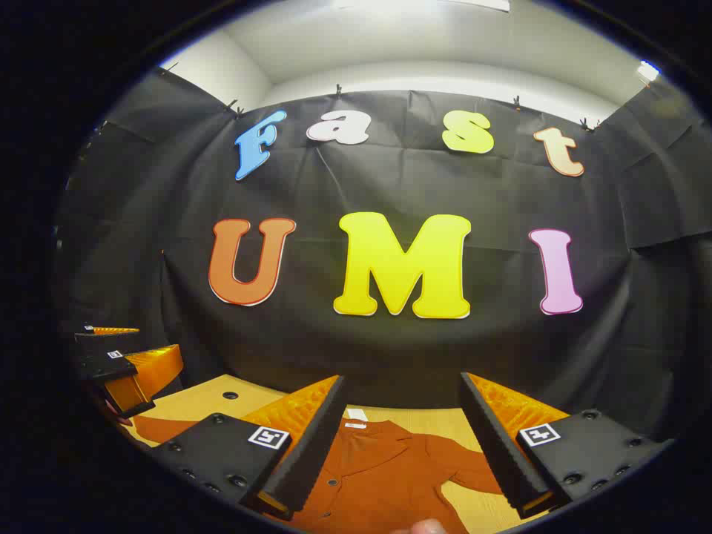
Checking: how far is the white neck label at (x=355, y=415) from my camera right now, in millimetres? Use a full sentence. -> The distance from the camera to the white neck label at (x=355, y=415) is 578 mm.
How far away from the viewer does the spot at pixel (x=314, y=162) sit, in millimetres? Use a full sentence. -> Along the camera's viewing axis, the spot at pixel (x=314, y=162) is 764 mm out.
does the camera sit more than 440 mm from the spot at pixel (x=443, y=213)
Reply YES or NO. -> YES
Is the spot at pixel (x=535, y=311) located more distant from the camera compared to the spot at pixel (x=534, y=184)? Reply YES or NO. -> NO
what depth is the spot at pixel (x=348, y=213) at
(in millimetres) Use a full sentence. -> From where the picture was taken, the spot at pixel (x=348, y=213) is about 695 mm away.
